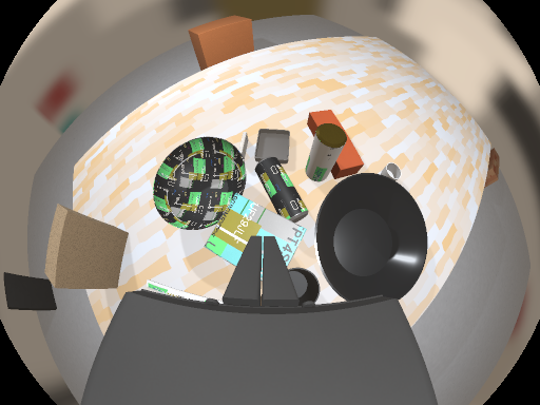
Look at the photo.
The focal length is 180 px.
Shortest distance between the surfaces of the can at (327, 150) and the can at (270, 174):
4.6 centimeters
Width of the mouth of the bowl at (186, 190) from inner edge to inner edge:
19.2 centimeters
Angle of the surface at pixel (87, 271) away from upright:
0°
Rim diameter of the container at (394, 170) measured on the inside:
4.2 centimeters
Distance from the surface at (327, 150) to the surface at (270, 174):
11.5 centimeters
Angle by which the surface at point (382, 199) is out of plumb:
40°
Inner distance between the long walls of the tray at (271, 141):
7.1 centimeters
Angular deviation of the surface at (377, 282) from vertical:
41°
